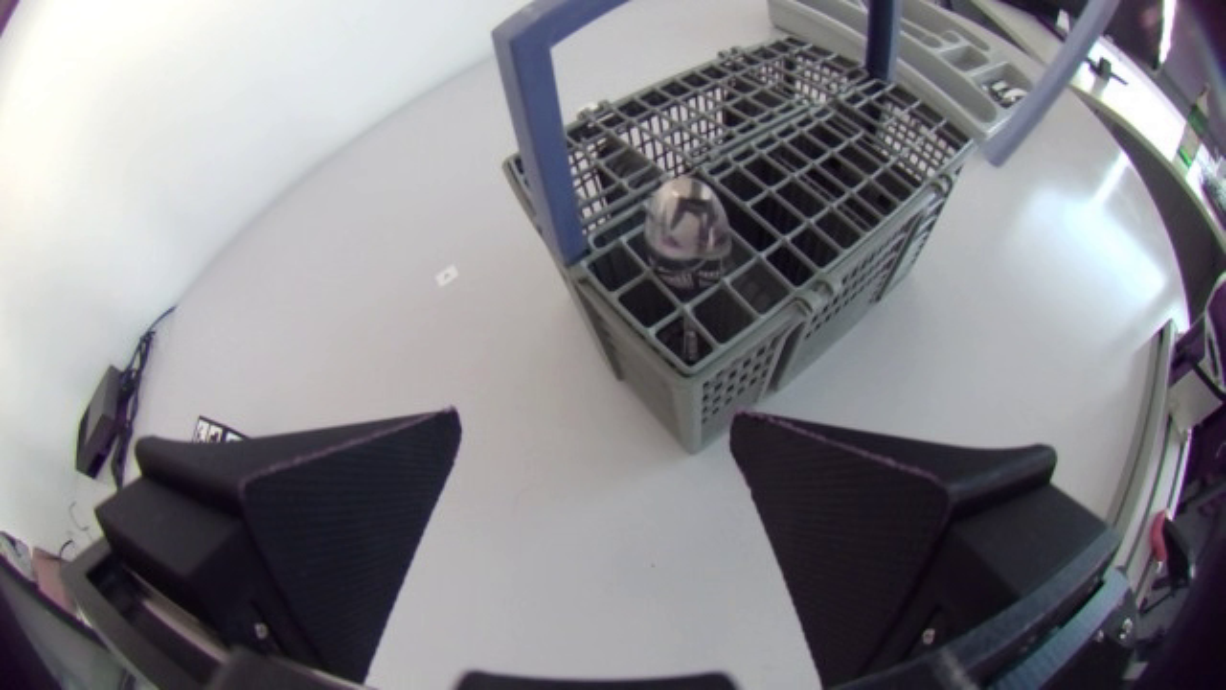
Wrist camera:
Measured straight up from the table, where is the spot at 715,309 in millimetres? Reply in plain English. Its height is 109 mm.
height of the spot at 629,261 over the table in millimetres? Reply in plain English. It's 115 mm up.
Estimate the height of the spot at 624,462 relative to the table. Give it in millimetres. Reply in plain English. It's 0 mm up.
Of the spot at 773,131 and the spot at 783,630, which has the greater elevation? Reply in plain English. The spot at 773,131 is higher.
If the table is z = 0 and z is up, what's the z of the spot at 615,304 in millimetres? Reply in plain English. It's 117 mm up.
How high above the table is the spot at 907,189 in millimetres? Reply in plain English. Its height is 113 mm.
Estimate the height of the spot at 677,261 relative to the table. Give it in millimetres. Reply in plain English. Its height is 122 mm.
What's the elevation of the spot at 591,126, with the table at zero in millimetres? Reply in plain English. Its height is 116 mm.
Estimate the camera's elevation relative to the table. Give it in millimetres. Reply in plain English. The camera is at 241 mm.
